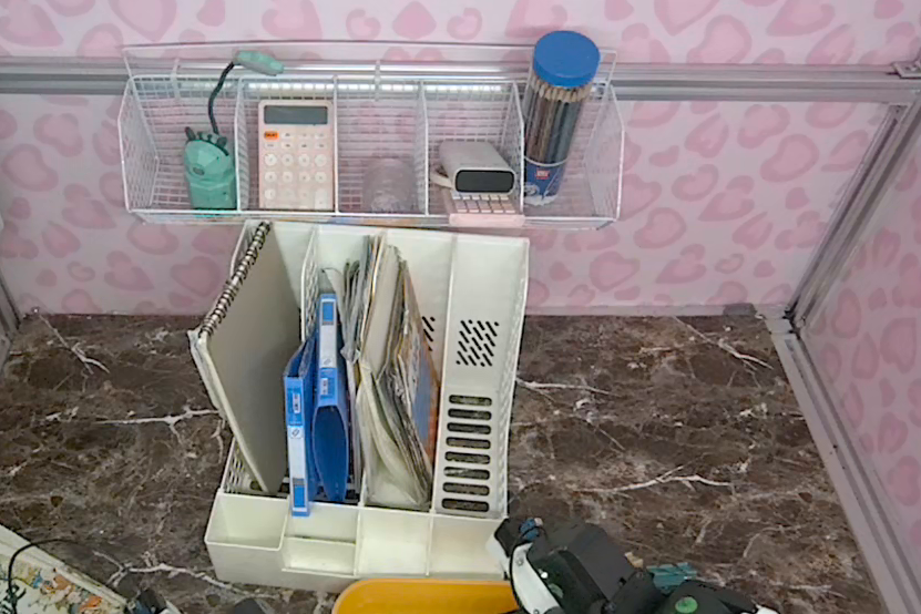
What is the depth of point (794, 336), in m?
1.236
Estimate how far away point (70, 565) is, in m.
0.964
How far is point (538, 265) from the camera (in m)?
1.200
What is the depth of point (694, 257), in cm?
119.9
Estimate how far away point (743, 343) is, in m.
1.198
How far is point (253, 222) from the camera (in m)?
0.951
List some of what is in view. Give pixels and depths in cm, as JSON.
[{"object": "green desk lamp", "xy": [210, 166], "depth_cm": 92.4}, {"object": "clear glass jar", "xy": [388, 184], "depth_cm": 97.2}, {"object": "pink white calculator", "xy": [295, 152], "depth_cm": 96.8}, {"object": "white digital clock", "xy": [473, 172], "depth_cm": 90.1}, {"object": "grey spiral notebook", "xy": [243, 336], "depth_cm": 83.1}]
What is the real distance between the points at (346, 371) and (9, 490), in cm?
49.2
